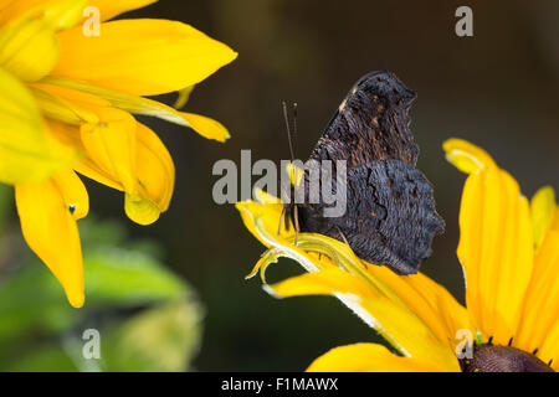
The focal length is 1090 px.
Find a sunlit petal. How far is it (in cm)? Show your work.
Position in the image: (142, 56)
Edges: (60, 56), (236, 55)
Size in the image = √((236 − 60)² + (56 − 55)²) = 176 px
Physical size ≈ 3.1 cm
Depth = focal length × physical size / size in the image = 1090 × 3.1 / 176 = 19.2 cm
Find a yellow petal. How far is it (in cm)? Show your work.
Position in the image: (381, 277)
Edges: (237, 207), (471, 326)
Size in the image = √((471 − 237)² + (326 − 207)²) = 263 px
Physical size ≈ 5.1 cm
Depth = focal length × physical size / size in the image = 1090 × 5.1 / 263 = 21.1 cm
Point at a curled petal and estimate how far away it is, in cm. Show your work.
Position in the image: (143, 107)
Edges: (46, 77), (227, 134)
Size in the image = √((227 − 46)² + (134 − 77)²) = 190 px
Physical size ≈ 3.3 cm
Depth = focal length × physical size / size in the image = 1090 × 3.3 / 190 = 18.9 cm
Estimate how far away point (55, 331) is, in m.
0.310
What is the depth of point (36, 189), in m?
0.184
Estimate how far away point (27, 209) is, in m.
0.184
